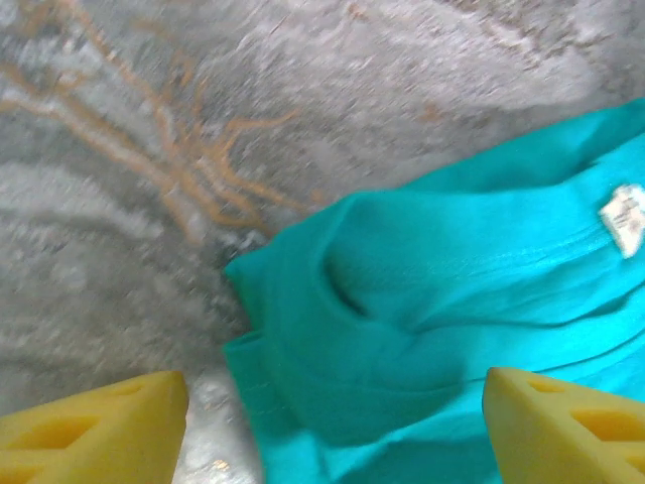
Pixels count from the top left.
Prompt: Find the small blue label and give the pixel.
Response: I'd need a view that shows the small blue label, and this one doesn't.

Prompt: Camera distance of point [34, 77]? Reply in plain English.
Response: The camera sees point [34, 77] at a depth of 3.4 inches.

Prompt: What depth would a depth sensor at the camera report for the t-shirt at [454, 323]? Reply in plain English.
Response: The scene depth at the t-shirt at [454, 323] is 3.8 inches.

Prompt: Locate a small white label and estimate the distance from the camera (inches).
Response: [625, 214], 4.9 inches

